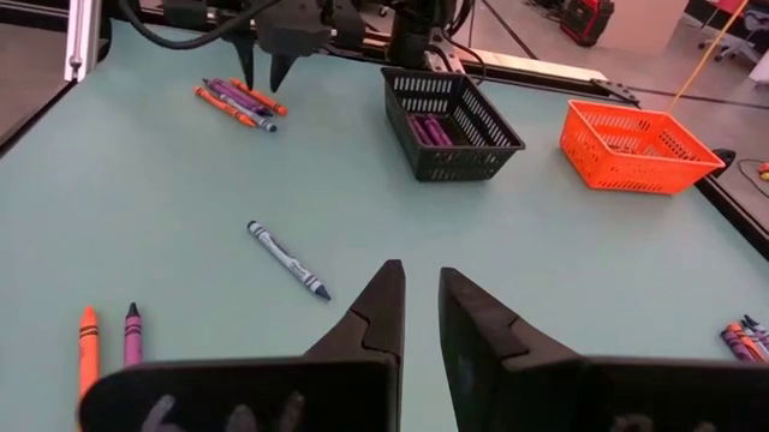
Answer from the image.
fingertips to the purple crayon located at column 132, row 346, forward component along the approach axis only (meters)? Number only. 0.082
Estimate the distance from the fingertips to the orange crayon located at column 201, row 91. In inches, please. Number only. 15.8
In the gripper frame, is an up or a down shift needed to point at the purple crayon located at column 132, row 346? down
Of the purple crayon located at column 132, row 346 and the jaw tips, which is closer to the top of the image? the jaw tips
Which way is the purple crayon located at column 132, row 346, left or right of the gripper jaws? left
